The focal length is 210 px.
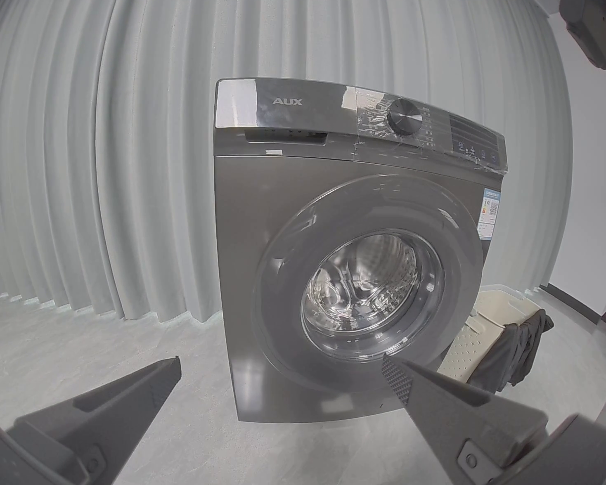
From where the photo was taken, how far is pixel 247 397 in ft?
1.52

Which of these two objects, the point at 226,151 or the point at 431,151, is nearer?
the point at 226,151

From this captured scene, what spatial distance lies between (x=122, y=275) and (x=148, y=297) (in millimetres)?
182

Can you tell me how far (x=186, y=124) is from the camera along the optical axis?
692 mm

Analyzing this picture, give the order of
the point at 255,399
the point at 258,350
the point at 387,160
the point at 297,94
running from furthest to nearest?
the point at 255,399
the point at 258,350
the point at 387,160
the point at 297,94

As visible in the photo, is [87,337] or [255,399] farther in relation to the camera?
[87,337]

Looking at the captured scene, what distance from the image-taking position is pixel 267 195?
32.8cm

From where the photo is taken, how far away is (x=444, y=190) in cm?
32.7

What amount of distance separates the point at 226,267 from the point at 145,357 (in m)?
0.74

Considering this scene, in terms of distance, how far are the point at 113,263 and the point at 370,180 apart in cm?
106.1

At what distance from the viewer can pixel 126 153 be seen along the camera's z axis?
0.69m

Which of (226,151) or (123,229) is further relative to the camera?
(123,229)

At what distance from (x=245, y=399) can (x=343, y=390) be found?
25.6 centimetres

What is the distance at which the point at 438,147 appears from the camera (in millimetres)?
331

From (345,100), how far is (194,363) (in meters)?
0.95

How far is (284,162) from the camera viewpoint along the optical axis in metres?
0.32

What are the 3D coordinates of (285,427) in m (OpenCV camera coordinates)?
(-0.037, 0.562, 0.521)

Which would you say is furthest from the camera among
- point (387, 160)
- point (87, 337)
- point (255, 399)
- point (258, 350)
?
point (87, 337)

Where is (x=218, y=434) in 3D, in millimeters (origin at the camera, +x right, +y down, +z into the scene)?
(-232, 568, 464)

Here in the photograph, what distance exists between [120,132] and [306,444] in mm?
1328

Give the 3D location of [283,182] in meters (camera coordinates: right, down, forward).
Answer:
(-0.029, -0.093, 0.324)

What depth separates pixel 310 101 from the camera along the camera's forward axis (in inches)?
11.41

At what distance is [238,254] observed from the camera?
35.2cm
